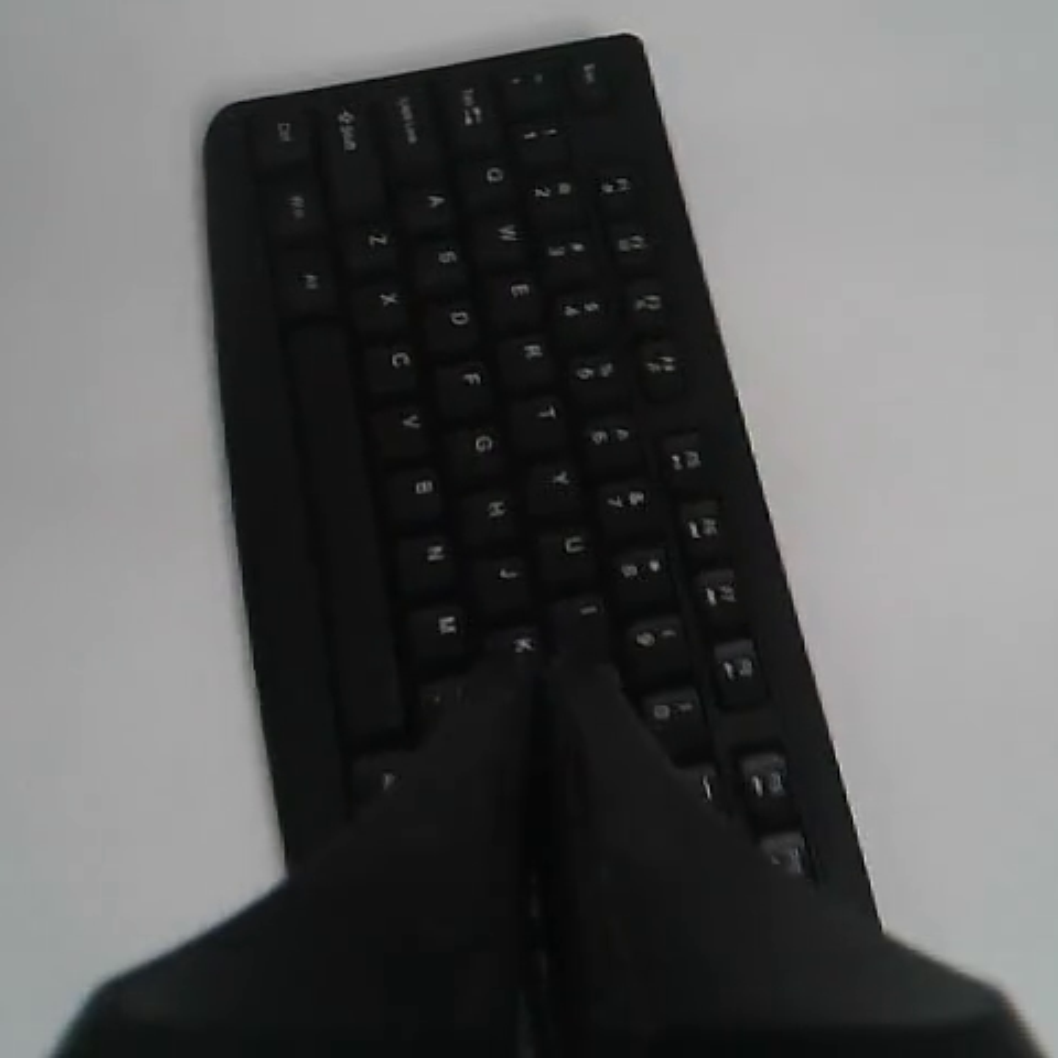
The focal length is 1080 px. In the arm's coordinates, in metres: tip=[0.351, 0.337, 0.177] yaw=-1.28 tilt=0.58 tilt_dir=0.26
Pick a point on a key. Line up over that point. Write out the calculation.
Key: at (737, 666)
Going straight down, the gripper lands at: (501, 750)
Offset right in the picture ≈ 0.060 m
Offset up in the picture ≈ 0.023 m
Picture right, in the arm's axes = (cos(yaw), sin(yaw)) = (cos(-1.28), sin(-1.28)) = (0.287, -0.958)
Picture up, in the arm's axes = (-sin(yaw), cos(yaw)) = (0.958, 0.287)
Move = offset right · picture right + offset up · picture up = 0.060 · (0.287, -0.958) + 0.023 · (0.958, 0.287) = (0.039, -0.051) m
Target = tip + move = (0.351, 0.337) + (0.039, -0.051) = (0.390, 0.286) m
Length of the move = √(0.039² + (-0.051)²) = 0.064 m
Lined up before the move (within 0.02 m)? 0.064 ≥ 0.02, so no
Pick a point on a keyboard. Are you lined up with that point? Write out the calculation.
Keyboard: at (488, 441)
Going straight down, the gripper lands at: (501, 750)
Offset right in the picture ≈ -0.005 m
Offset up in the picture ≈ 0.083 m
Picture right, in the arm's axes = (cos(yaw), sin(yaw)) = (cos(-1.28), sin(-1.28)) = (0.287, -0.958)
Picture up, in the arm's axes = (-sin(yaw), cos(yaw)) = (0.958, 0.287)
Move = offset right · picture right + offset up · picture up = -0.005 · (0.287, -0.958) + 0.083 · (0.958, 0.287) = (0.078, 0.029) m
Target = tip + move = (0.351, 0.337) + (0.078, 0.029) = (0.429, 0.366) m
Length of the move = √(0.078² + 0.029²) = 0.083 m
Lined up (within 0.02 m)? 0.083 ≥ 0.02, so no
